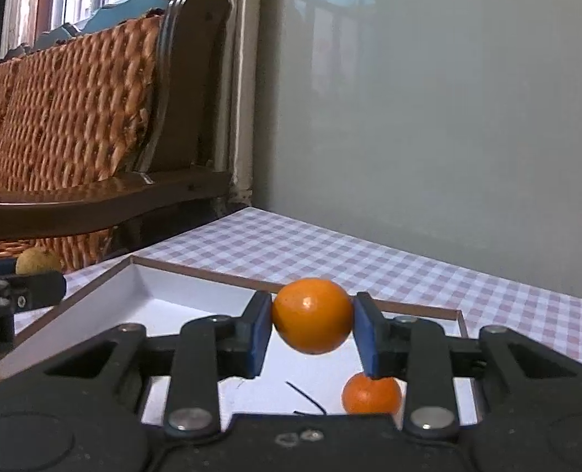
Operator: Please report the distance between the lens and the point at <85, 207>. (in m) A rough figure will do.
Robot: 0.50 m
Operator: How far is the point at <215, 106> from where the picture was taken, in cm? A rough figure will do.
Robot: 71 cm
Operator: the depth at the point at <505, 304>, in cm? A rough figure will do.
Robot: 44 cm
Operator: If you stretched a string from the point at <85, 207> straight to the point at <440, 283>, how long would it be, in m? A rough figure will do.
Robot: 0.47 m
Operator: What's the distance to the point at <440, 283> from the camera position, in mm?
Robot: 491 mm
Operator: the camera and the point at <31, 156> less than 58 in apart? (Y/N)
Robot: Y
